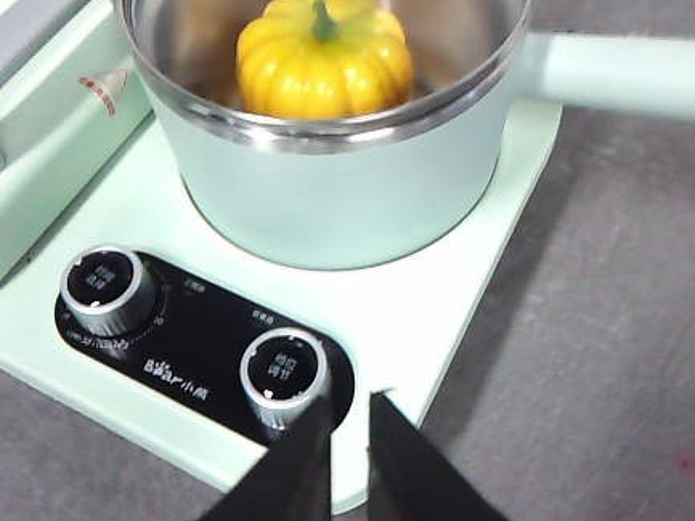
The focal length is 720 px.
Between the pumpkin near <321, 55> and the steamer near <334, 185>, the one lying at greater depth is the pumpkin.
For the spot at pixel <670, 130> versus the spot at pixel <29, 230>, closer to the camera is the spot at pixel <29, 230>.
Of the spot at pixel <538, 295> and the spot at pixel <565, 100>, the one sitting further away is the spot at pixel <538, 295>.
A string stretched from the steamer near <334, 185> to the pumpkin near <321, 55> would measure 7.8 cm.
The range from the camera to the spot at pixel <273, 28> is 31.7 cm.
